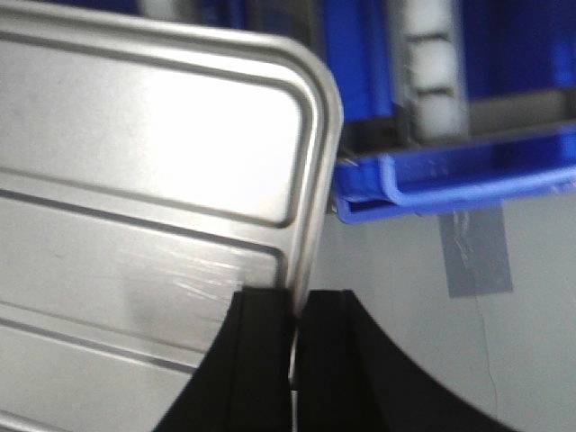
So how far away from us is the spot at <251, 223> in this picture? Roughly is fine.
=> 12 centimeters.
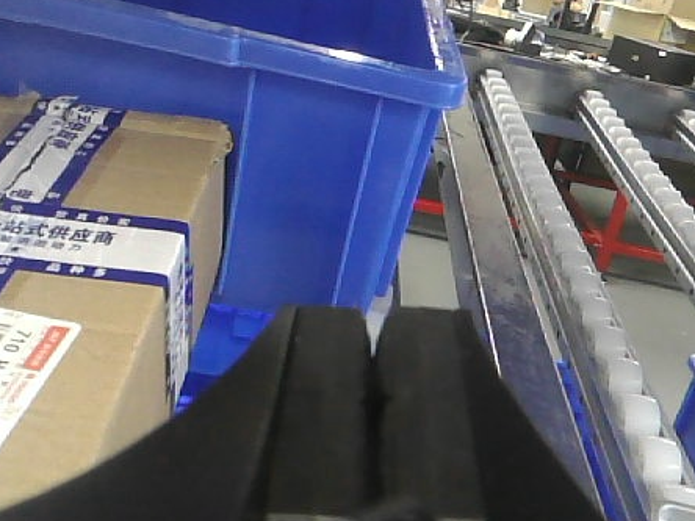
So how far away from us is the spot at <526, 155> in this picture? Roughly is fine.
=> 82 centimeters.
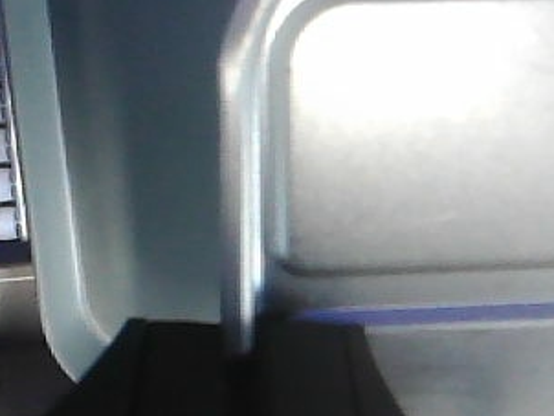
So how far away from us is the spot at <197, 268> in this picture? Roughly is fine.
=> 27 centimeters.
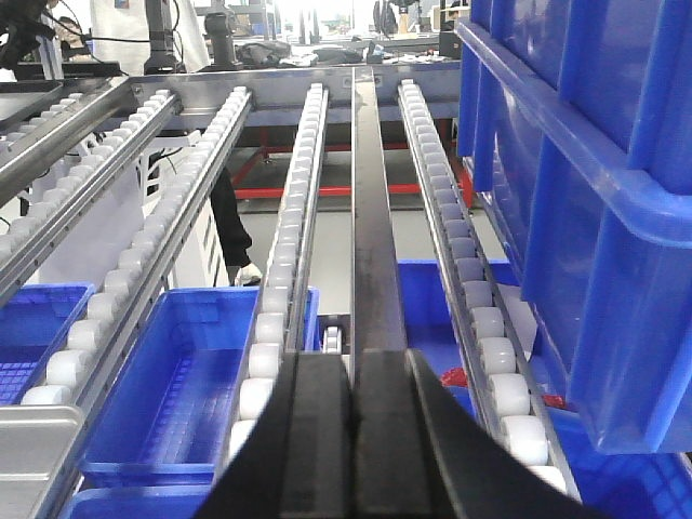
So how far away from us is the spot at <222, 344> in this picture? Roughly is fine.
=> 130 centimeters.
